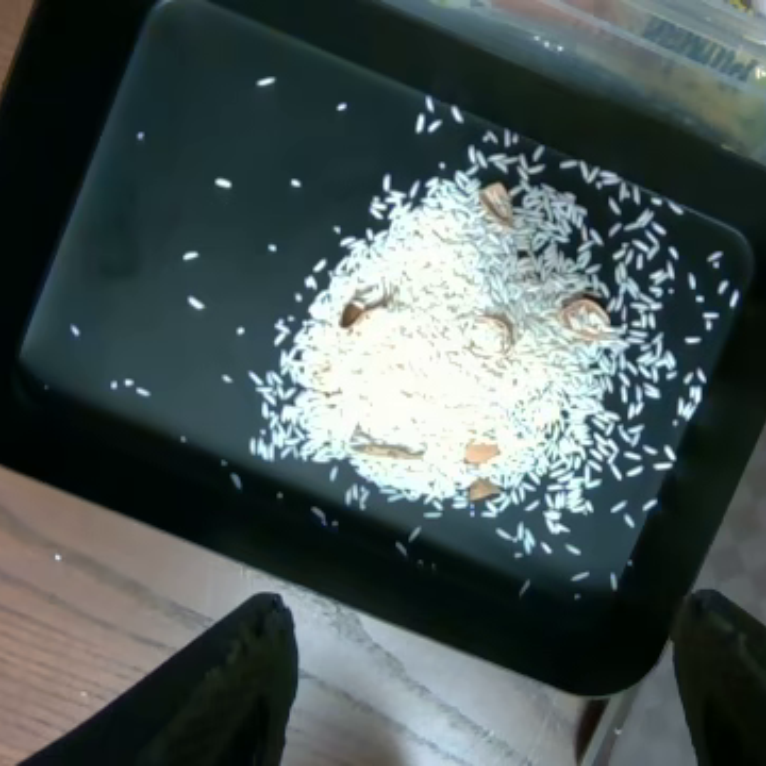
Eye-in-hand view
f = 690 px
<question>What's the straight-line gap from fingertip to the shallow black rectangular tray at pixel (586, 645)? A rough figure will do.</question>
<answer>It measures 18 centimetres.</answer>
